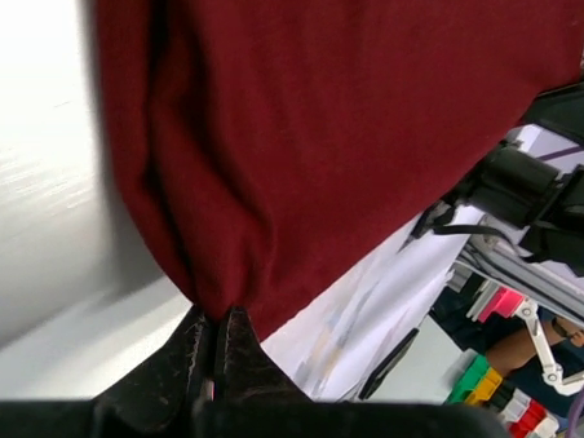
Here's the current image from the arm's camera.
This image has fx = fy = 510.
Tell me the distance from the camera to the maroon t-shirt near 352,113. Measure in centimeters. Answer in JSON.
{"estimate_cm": 18.5}

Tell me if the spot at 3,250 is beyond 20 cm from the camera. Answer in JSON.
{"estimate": false}

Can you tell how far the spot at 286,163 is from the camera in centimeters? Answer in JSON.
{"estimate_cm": 16.5}

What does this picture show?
A close-up from a gripper camera shows dark red fabric pinched by black gripper fingers over a white surface, with black equipment, colourful objects and part of a person's arm in the background.

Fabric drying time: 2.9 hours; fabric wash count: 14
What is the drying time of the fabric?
The fabric's drying time is 2.9 hours.

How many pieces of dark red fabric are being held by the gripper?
One

